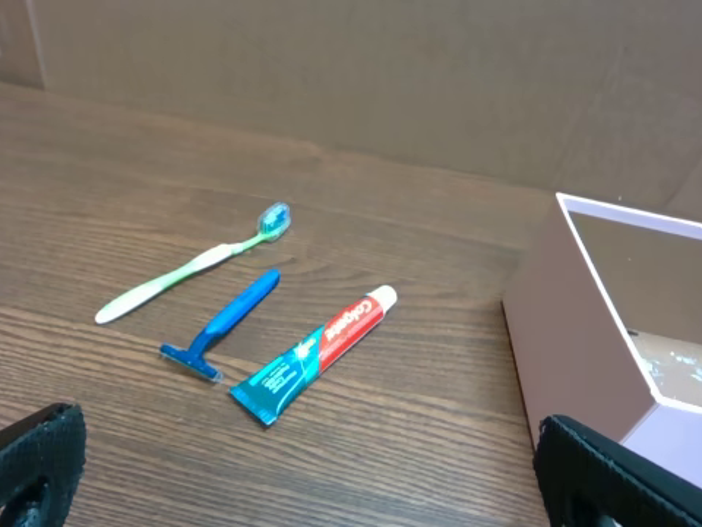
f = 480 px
How far does the point at (519, 275) lie from the point of view of this shot?

~38.4cm

The point at (16, 215) vs the point at (560, 447): is the first one nearer the camera?

no

Let me know how far beyond the point at (164, 461) the point at (645, 164) sits along the viewing direction.

~35.7cm

Quick check: how far is the point at (519, 275) from the point at (16, 215)?

~41.8cm

